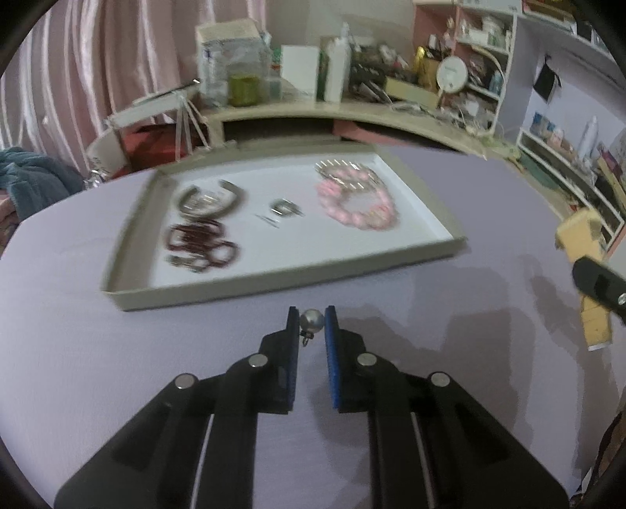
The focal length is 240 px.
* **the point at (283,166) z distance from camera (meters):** 0.286
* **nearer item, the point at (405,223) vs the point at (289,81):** point at (405,223)
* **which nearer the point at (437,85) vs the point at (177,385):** point at (177,385)
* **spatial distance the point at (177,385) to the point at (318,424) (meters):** 0.085
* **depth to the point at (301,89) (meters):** 0.597
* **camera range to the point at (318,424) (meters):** 0.110
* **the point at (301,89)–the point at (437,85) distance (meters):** 0.612
